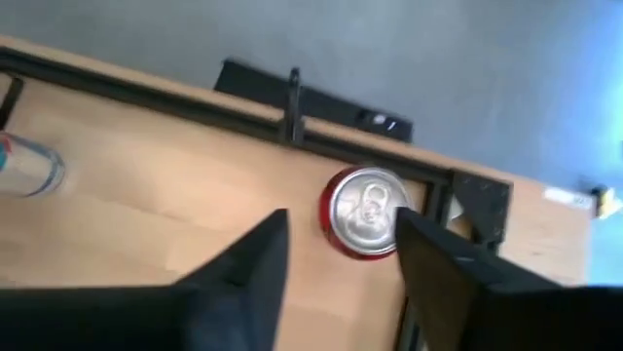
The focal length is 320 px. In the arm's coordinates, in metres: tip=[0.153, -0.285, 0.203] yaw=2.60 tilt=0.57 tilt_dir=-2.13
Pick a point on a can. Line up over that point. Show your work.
Can: at (364, 193)
Spot straight below the gripper: (326, 236)
Offset right in the picture ≈ 0.024 m
Offset up in the picture ≈ 0.027 m
Picture right, in the arm's axes = (cos(yaw), sin(yaw)) = (cos(2.60), sin(2.60)) = (-0.857, 0.516)
Picture up, in the arm's axes = (-sin(yaw), cos(yaw)) = (-0.516, -0.857)
Move = offset right × picture right + offset up × picture up = 0.024 × (-0.857, 0.516) + 0.027 × (-0.516, -0.857) = (-0.035, -0.011) m
New position = tip + move = (0.153, -0.285) + (-0.035, -0.011) = (0.118, -0.296) m
Distance to move = √((-0.035)² + (-0.011)²) = 0.037 m
Lined up to begin with (within 0.02 m)? 0.037 ≥ 0.02, so no
